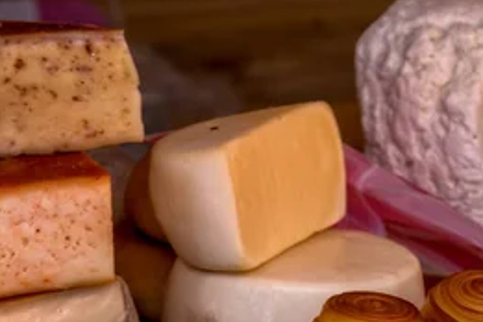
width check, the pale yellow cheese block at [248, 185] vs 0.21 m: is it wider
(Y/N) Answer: N.
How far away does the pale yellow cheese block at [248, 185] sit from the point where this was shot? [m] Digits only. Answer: 1.67
